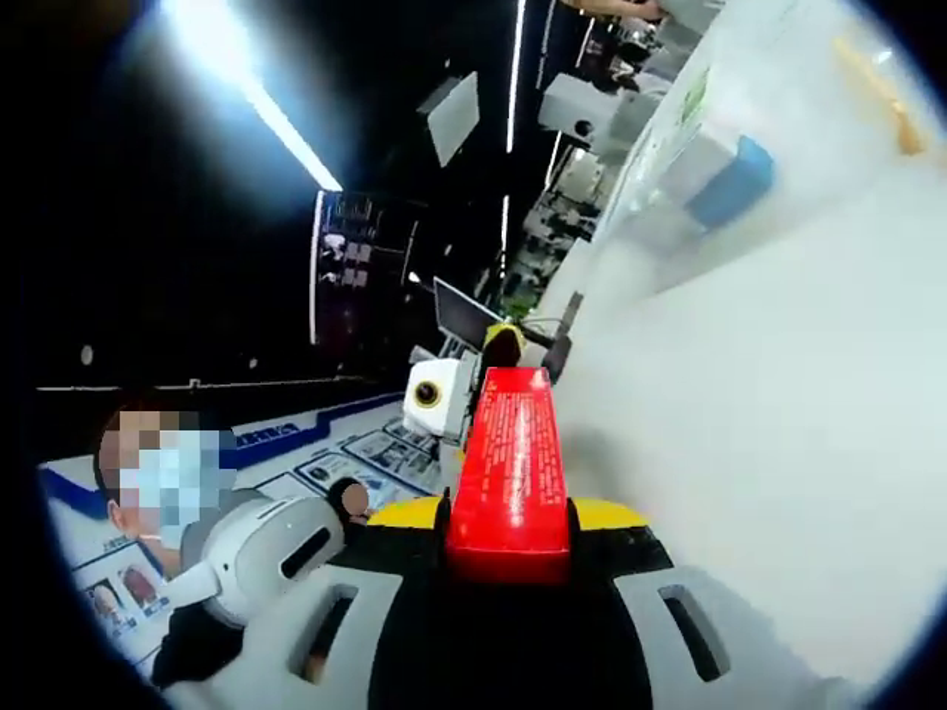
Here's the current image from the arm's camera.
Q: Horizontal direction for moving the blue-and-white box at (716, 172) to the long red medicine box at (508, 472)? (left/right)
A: left
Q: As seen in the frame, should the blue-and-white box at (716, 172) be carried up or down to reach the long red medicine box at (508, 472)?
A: down
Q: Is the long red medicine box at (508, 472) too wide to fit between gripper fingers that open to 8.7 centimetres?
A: nope
